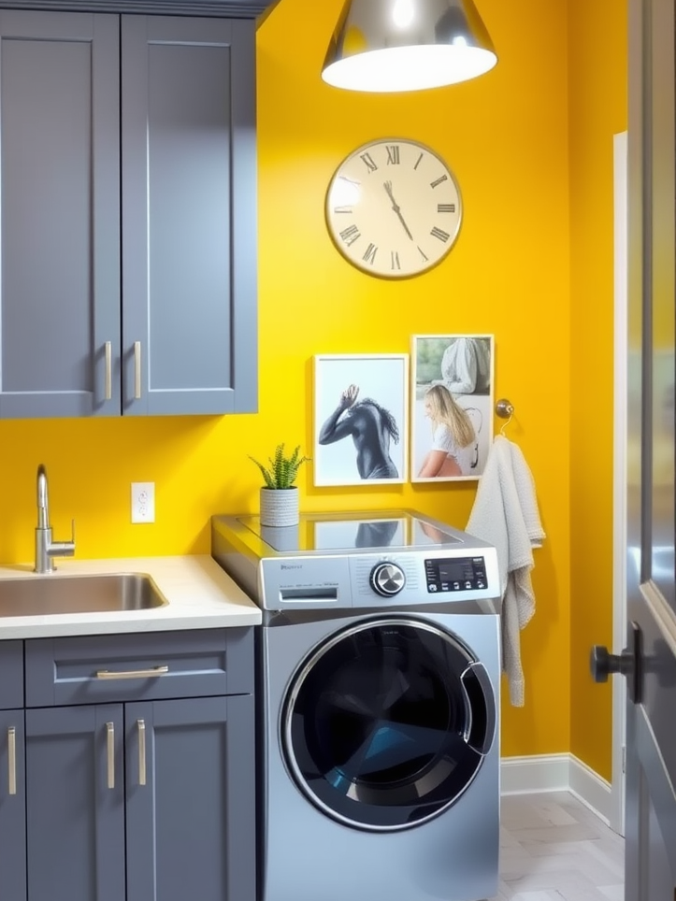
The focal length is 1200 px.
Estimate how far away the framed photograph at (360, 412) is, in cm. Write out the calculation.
Edge pixels: (360, 354), (360, 484)
Actual size ≈ 38.7 cm
Size in pixels = 484 - 354 = 130 px
Distance = focal length × actual size / size in pixels = 1200 × 38.7 / 130 = 357.2 cm
